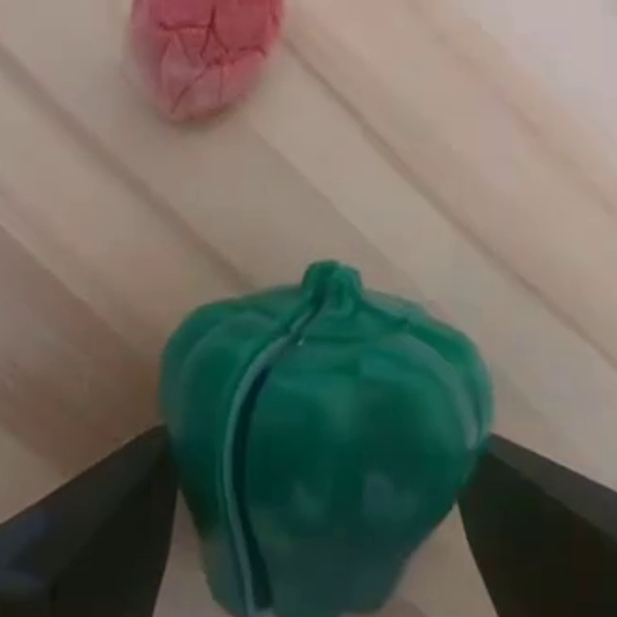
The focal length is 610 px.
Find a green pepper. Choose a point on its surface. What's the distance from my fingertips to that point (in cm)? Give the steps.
Where the fingertips would meet: at (326, 444), depth ~ 10.9 cm
Green pepper: at (321, 467), depth ~ 8.2 cm
Ahead = object depth - fingertip depth = 8.2 - 10.9 = -2.7 cm
Right of the fingertips ~ -0.3 cm
Down from the fingertips ~ -0.1 cm
Distance = sqrt(ahead**2 + right**2 + down**2) = sqrt((-2.7)**2 + (-0.3)**2 + (-0.1)**2) = 2.7 cm
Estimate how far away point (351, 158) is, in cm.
11.8
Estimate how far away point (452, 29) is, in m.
0.119
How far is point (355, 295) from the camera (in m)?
0.091
